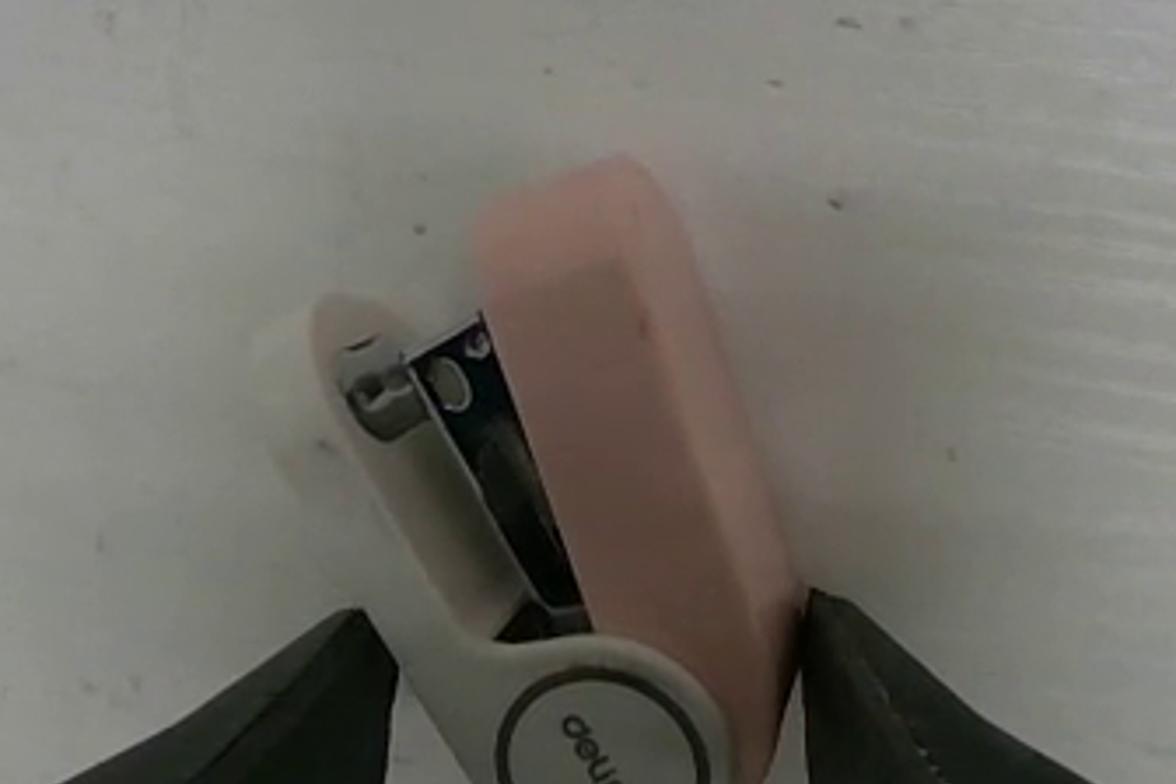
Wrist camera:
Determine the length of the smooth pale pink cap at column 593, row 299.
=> About 6.1 centimetres, I think.
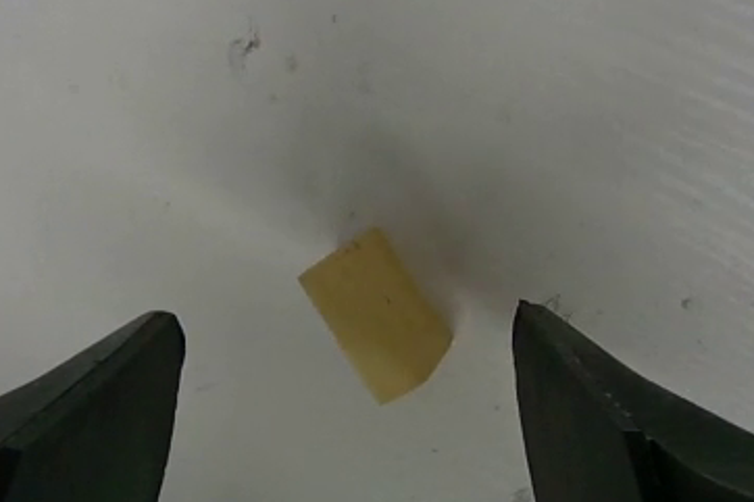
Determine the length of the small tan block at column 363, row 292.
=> About 3.3 centimetres, I think.
